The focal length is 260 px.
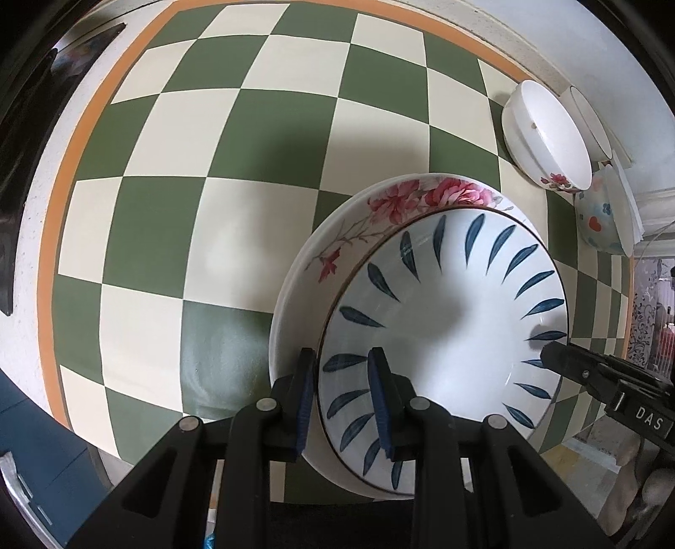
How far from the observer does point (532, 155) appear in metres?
0.168

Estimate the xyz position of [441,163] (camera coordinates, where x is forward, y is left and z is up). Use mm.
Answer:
(172, -78, 94)

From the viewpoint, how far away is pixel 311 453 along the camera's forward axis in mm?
117

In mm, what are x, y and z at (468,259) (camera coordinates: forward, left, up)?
(153, -84, 17)

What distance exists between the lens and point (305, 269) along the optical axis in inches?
4.57

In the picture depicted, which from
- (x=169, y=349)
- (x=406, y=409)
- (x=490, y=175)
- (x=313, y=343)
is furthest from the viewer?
(x=490, y=175)

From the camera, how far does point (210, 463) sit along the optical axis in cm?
6.0

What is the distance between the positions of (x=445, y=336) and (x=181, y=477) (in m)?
0.166

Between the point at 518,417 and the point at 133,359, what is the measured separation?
290 mm

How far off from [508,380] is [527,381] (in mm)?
17

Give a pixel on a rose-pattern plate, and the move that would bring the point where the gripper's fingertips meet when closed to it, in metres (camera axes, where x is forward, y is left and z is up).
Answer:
[358,237], offset (-0.008, -0.009, 0.058)

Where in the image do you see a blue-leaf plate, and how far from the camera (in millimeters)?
[446, 321], 162 millimeters

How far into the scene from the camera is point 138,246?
0.443 ft

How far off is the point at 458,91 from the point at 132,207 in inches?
11.66

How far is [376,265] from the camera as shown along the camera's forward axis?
0.129 meters

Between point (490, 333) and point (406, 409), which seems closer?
point (406, 409)

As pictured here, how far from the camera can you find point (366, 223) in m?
0.123

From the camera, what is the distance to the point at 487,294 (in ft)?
0.532

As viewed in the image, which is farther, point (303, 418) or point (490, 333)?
point (490, 333)
